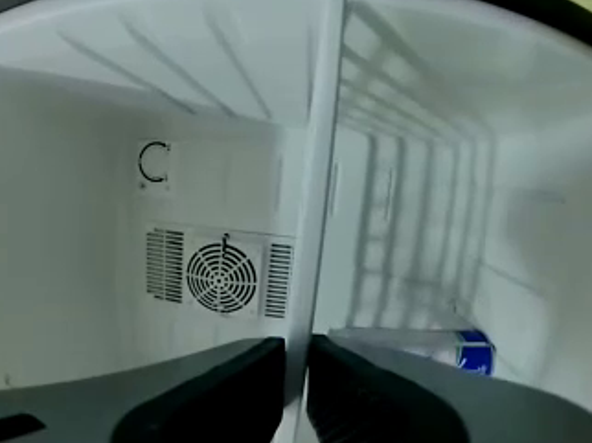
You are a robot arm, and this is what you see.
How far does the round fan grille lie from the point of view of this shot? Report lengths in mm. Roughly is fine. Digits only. 294
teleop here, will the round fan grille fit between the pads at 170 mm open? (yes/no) yes
